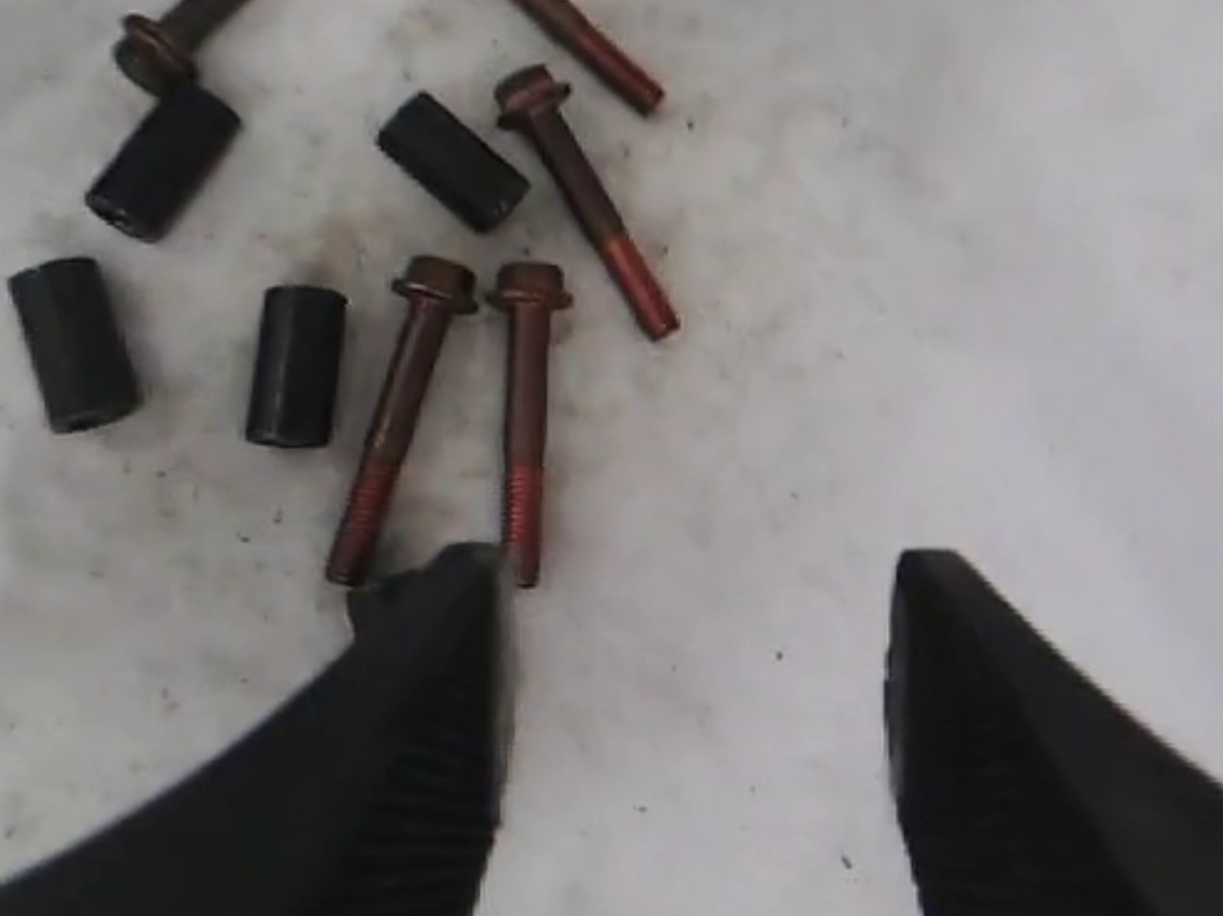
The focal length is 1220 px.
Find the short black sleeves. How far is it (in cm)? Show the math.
Position in the image: (298, 367)
Edges: (287, 446), (307, 287)
Size in pixels = √((307 − 287)² + (446 − 287)²) = 160 px
Actual size ≈ 3.5 cm
Depth = focal length × actual size / size in pixels = 1220 × 3.5 / 160 = 26.7 cm
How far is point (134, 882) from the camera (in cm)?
6.5
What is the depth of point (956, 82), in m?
0.347
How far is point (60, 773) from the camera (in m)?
0.246
